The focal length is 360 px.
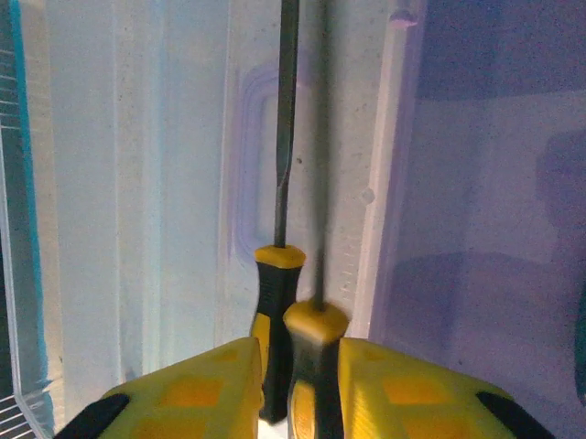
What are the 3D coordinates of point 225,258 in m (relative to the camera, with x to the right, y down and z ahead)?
(-0.050, 0.026, 0.260)

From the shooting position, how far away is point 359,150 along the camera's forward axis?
0.18 m

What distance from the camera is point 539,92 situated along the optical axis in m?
0.13

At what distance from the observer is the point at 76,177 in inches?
16.34

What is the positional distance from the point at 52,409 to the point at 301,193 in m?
0.62

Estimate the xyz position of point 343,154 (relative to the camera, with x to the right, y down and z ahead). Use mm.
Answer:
(26, -37, 190)

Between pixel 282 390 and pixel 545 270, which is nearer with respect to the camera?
pixel 282 390

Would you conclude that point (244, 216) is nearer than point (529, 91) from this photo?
No

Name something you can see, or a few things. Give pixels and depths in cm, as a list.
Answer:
- blurred black-yellow screwdriver (316,367): 9.6 cm

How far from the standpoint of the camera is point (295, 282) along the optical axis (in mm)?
116

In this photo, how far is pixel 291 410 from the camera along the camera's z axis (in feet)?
0.34

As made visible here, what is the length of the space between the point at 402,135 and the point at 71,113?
39.5 centimetres

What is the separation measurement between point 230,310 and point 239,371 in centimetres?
19.8

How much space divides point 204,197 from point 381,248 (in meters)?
0.14

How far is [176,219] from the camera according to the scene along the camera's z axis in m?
0.29

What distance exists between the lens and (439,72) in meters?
0.15

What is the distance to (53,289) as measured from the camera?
503 mm

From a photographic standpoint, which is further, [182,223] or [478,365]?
[182,223]
